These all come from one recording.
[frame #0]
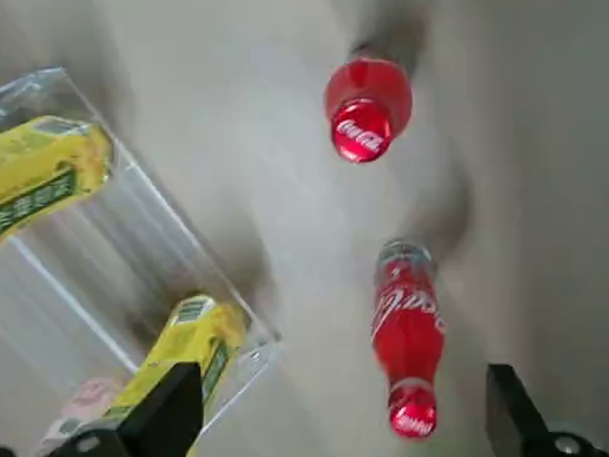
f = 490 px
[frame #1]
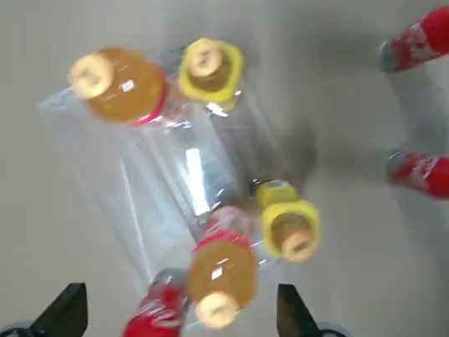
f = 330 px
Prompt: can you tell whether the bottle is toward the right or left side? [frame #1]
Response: right

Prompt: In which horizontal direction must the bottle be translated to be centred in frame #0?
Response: left

